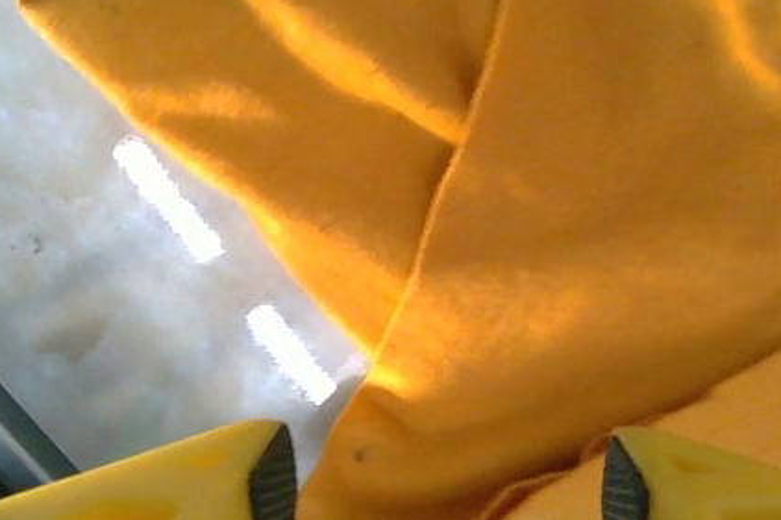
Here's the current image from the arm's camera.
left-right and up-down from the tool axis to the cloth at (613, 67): right 36 millimetres and up 27 millimetres
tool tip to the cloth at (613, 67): 98 millimetres
